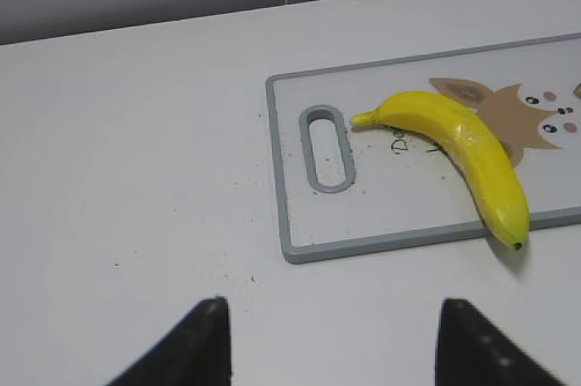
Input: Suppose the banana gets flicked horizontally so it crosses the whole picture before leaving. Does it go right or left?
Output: left
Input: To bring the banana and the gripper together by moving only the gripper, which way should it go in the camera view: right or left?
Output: right
